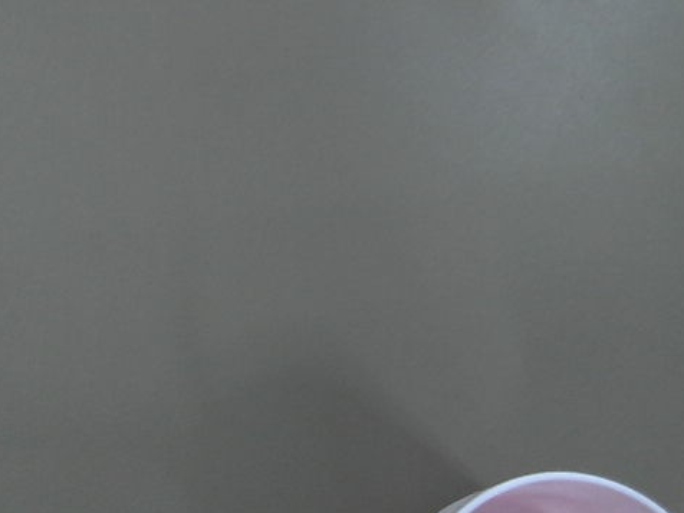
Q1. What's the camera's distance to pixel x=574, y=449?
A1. Approximately 236 mm.

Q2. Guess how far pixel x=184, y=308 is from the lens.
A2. Its depth is about 247 mm.

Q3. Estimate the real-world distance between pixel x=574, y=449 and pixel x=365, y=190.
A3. Around 123 mm, point to point.

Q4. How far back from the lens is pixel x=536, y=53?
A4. 283 mm from the camera.

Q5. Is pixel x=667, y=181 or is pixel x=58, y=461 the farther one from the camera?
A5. Farther: pixel x=667, y=181

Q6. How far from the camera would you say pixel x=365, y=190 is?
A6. 263 mm, roughly.

